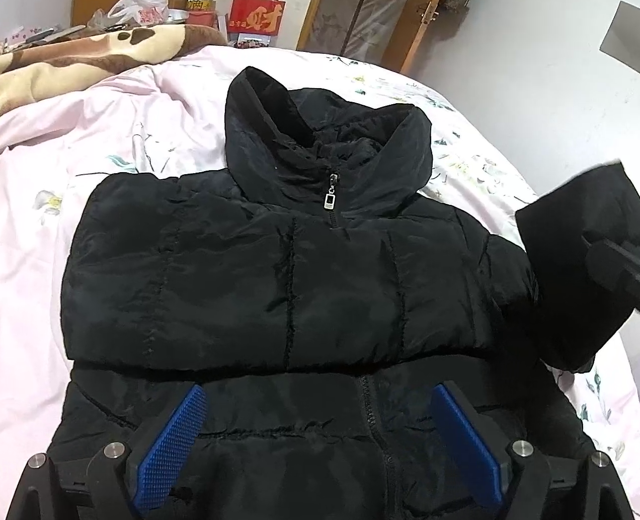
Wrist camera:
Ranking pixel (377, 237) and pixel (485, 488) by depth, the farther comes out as pixel (377, 237).
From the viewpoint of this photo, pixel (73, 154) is 35.0 centimetres away.
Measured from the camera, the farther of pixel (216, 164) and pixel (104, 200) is pixel (216, 164).
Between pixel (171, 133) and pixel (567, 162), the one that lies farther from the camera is pixel (567, 162).
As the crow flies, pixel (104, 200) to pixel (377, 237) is 25.3 centimetres.
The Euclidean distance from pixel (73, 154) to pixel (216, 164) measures 24.7 centimetres.
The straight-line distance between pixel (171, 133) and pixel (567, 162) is 145.8 centimetres.
